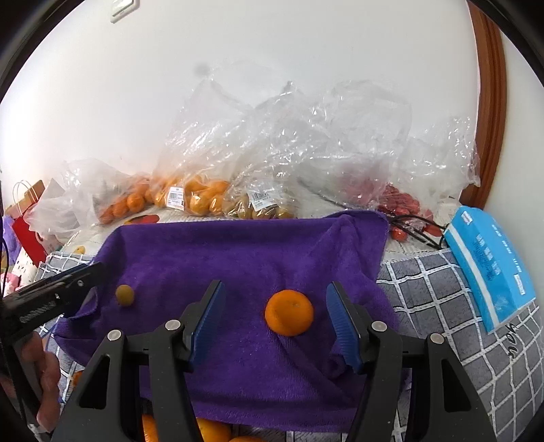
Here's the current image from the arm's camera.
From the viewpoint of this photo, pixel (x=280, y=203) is 29.0 cm away.
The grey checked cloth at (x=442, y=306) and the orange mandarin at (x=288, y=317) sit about 16.9 cm from each other.
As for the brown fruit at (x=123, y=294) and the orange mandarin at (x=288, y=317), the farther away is the brown fruit.
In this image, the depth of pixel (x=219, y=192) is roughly 32.9 cm.
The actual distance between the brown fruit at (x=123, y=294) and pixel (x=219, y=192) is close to 21.4 cm.
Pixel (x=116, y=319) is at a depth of 17.2 cm.
